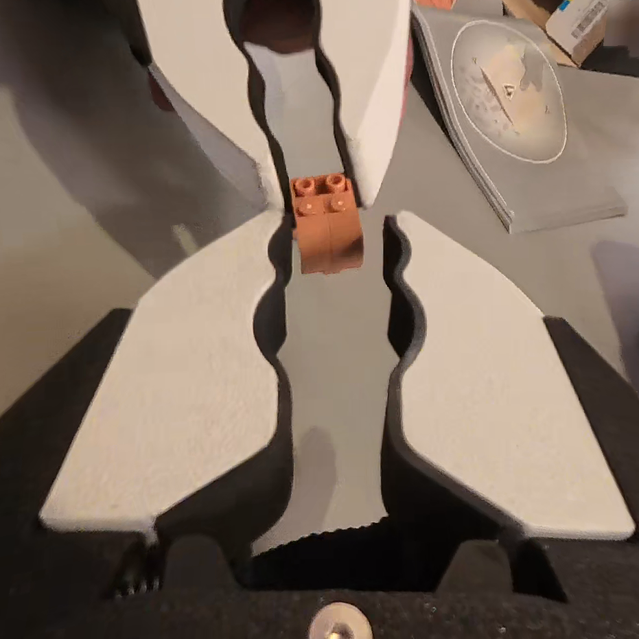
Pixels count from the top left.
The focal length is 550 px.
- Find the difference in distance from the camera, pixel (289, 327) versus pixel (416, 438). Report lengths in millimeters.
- Just about 142 mm.
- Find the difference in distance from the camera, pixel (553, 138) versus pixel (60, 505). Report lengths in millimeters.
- Just about 294 mm.
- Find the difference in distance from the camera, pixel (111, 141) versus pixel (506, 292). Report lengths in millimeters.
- Just about 126 mm.
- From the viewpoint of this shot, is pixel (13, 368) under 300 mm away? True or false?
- true
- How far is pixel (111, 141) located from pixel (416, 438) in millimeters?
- Best guess: 202 mm.
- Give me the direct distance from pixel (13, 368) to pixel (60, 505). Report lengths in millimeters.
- About 123 mm.
